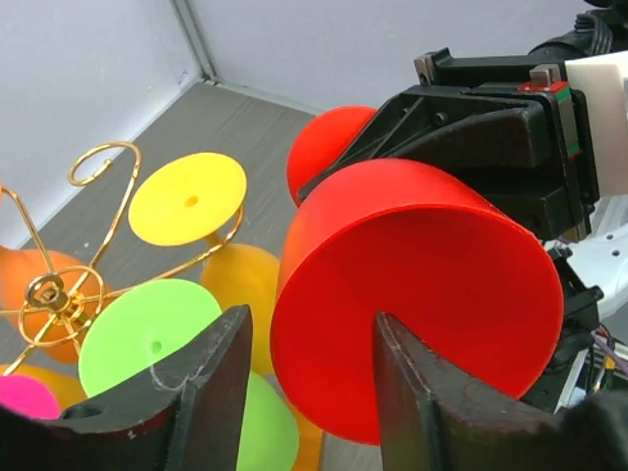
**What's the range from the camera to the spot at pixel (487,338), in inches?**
Estimated at 6.2 in.

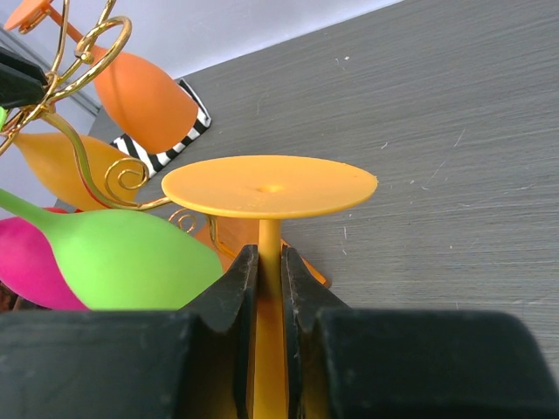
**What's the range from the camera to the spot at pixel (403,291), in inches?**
Estimated at 14.7 in.

